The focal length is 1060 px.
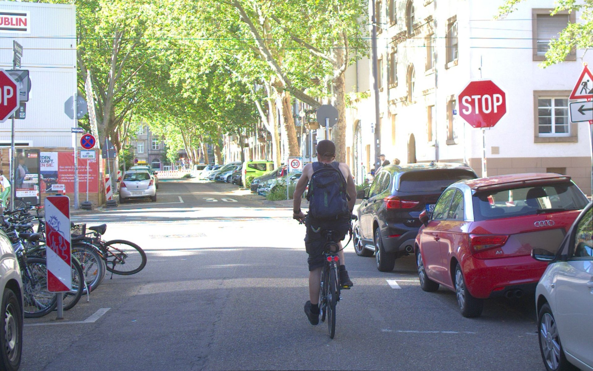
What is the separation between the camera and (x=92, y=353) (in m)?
9.04

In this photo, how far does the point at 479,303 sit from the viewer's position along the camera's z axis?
10.9 m

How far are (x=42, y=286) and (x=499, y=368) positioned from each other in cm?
537

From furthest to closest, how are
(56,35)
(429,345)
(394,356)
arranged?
1. (56,35)
2. (429,345)
3. (394,356)

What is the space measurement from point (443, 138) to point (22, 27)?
19220mm

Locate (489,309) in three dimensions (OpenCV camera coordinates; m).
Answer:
(2.01, 1.31, 10.91)

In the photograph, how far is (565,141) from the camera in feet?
137

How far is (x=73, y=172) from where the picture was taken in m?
45.1

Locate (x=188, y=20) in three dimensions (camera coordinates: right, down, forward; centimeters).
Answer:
(-444, -669, 4431)

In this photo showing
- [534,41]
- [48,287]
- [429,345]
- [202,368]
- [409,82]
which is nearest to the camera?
[202,368]

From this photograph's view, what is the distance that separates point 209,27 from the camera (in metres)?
42.0

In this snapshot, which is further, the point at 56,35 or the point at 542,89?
the point at 56,35

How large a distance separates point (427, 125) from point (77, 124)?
16049mm

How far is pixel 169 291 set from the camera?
13.6 meters

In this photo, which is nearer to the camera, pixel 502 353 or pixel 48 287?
pixel 502 353

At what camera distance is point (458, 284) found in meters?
11.7

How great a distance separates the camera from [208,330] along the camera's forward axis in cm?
990

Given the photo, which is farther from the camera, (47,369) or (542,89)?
(542,89)

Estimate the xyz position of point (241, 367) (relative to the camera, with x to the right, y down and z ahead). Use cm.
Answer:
(-41, 141, 806)

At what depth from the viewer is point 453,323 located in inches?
421

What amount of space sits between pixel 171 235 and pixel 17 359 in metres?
17.2

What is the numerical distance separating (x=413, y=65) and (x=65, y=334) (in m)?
42.8

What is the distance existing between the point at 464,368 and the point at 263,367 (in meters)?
1.57
